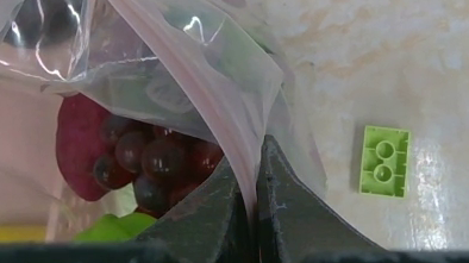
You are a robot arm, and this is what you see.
Question: Does the green block at (386,141) have a width larger than 20 mm? Write 1 for yes and 0 for no.
Answer: 1

Question: Which side of the image should the green block at (386,141) move toward to become horizontally centred?
Answer: left

